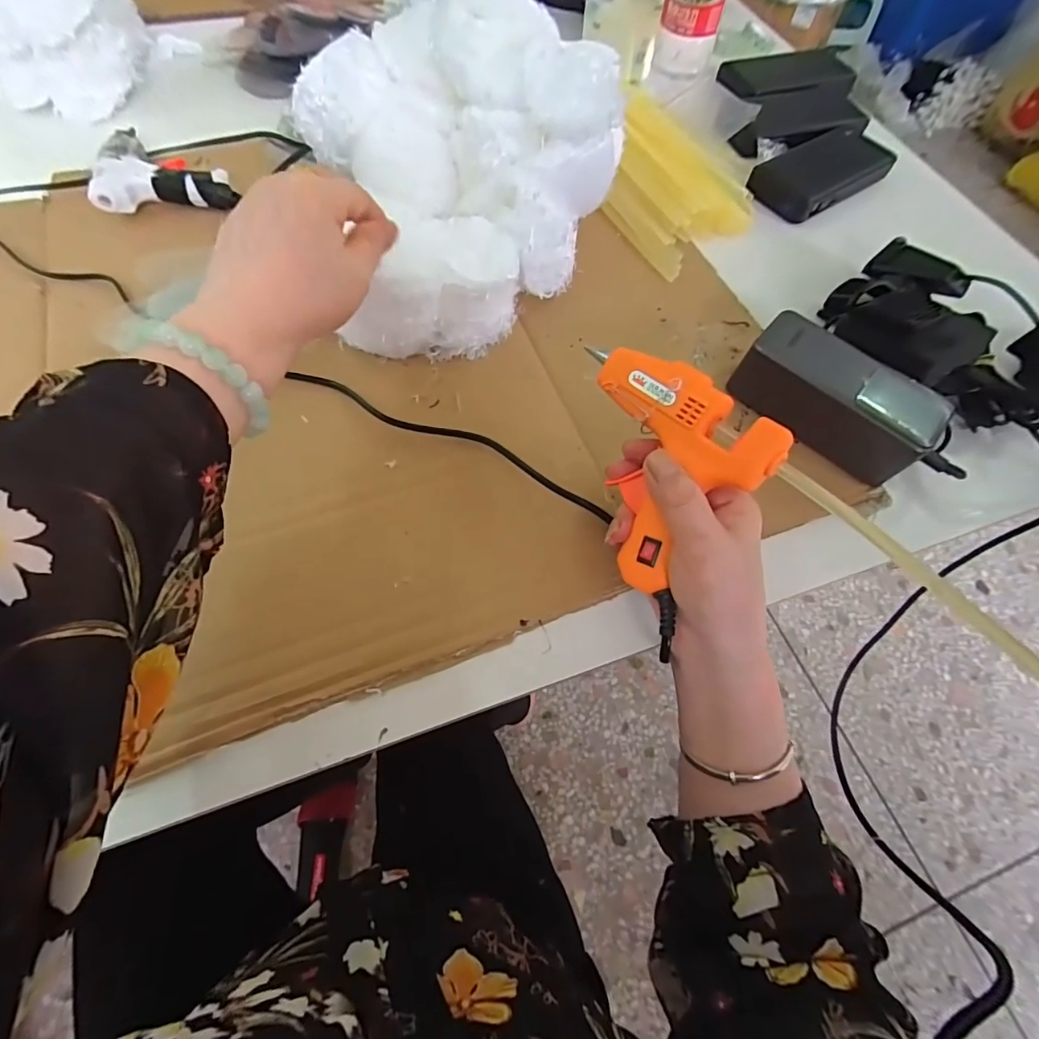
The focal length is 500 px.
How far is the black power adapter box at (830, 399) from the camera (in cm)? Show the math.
Edge pixels: (746, 351), (964, 478)
Physical span ≈ 17.9 cm
Span in pixels = √((964 − 746)² + (478 − 351)²) = 252 px
Distance = focal length × physical span ÷ span in pixels = 500 × 17.9 ÷ 252 = 35.5 cm
